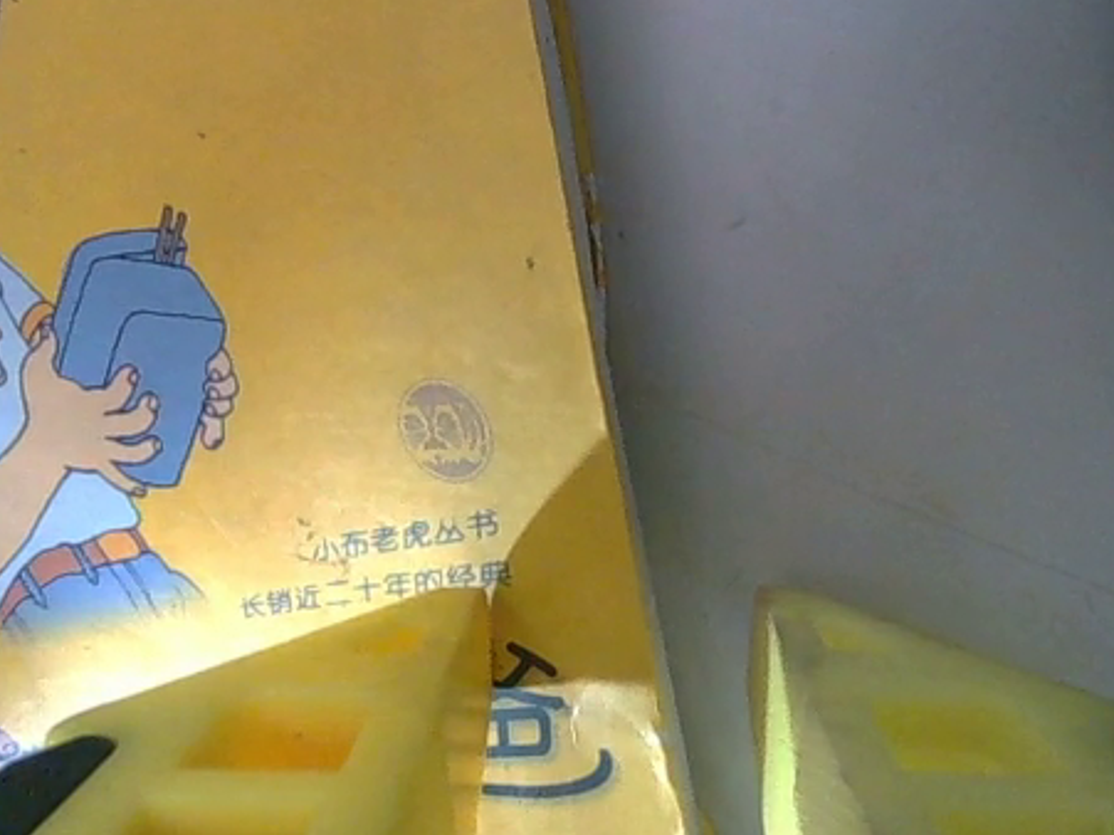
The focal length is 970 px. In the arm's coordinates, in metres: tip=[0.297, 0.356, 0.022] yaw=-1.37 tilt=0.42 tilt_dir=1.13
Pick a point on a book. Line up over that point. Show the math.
Book: at (211, 290)
Going straight down, the gripper lands at: (624, 638)
Gap right in the image ~ -0.042 m
Gap up in the image ~ 0.032 m
Image right, in the arm's axes = (cos(yaw), sin(yaw)) = (cos(-1.37), sin(-1.37)) = (0.199, -0.980)
Image up, in the arm's axes = (-sin(yaw), cos(yaw)) = (0.980, 0.199)
Move = gap right * image right + gap up * image up = -0.042 * (0.199, -0.980) + 0.032 * (0.980, 0.199) = (0.023, 0.048) m
New position = tip + move = (0.297, 0.356) + (0.023, 0.048) = (0.320, 0.404) m
Length of the move = sqrt(0.023**2 + 0.048**2) = 0.053 m
Lined up to begin with (within 0.02 m)? 0.053 >= 0.02, so no
